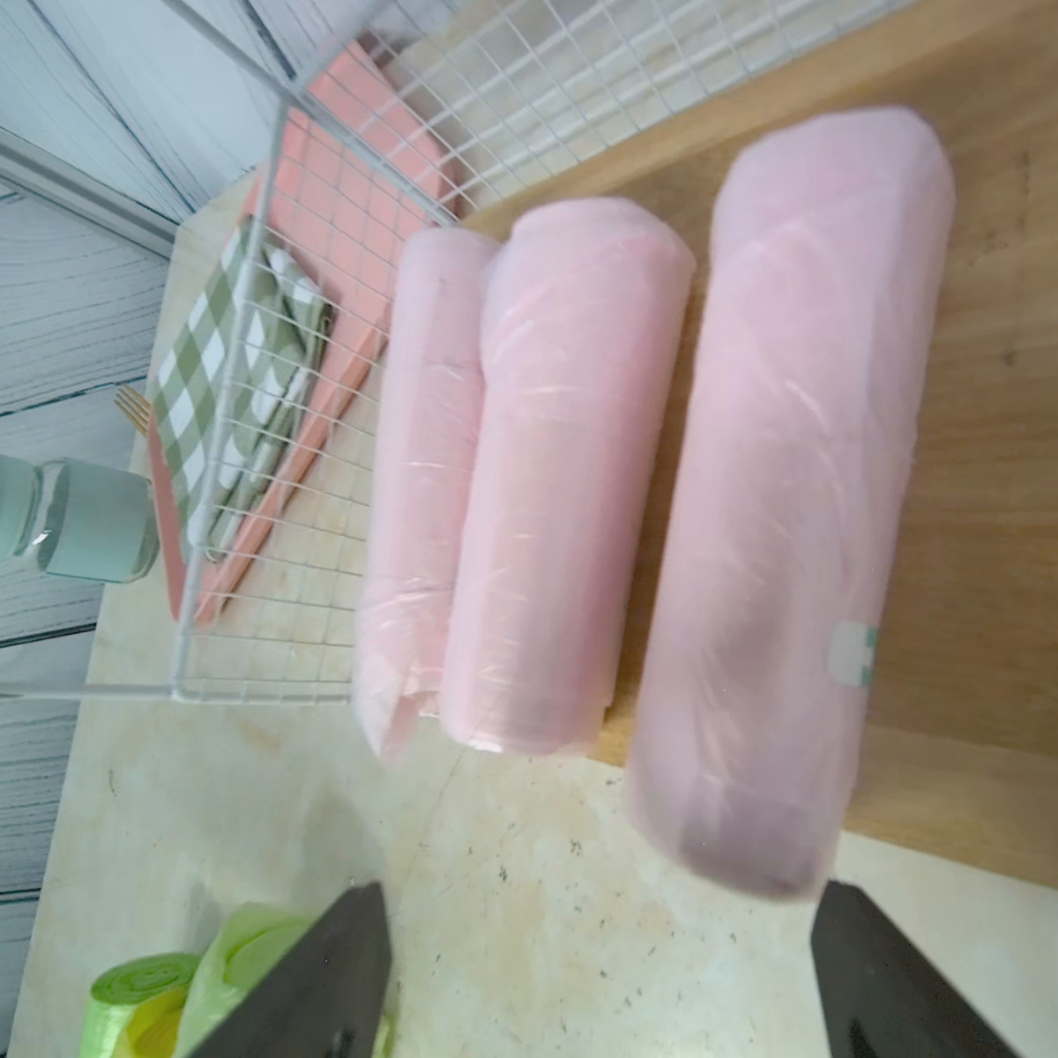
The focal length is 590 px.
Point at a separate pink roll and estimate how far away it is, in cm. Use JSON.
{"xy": [830, 222], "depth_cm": 10.7}
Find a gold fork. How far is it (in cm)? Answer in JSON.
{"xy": [131, 402], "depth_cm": 48.2}
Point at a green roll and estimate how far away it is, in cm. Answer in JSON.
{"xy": [137, 997], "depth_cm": 27.6}
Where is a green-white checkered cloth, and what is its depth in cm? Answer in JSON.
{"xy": [284, 343], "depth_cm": 32.0}
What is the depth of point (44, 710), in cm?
53.5
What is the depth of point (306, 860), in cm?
26.9
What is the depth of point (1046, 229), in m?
0.122
